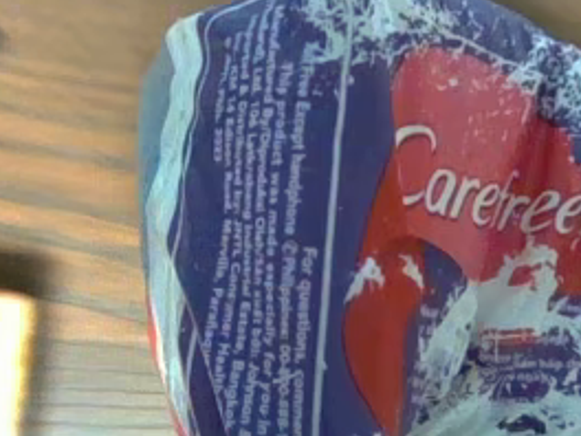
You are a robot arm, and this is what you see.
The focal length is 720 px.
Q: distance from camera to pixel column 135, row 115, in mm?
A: Approximately 245 mm.
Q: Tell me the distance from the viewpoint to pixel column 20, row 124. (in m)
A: About 0.238 m.
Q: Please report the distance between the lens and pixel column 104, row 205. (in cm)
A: I'd estimate 23.8 cm.
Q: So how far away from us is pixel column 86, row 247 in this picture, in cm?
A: The camera is 23.4 cm from pixel column 86, row 247.
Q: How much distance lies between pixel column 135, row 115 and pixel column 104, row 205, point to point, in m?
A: Close to 0.033 m.
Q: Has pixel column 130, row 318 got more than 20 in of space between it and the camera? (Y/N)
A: N
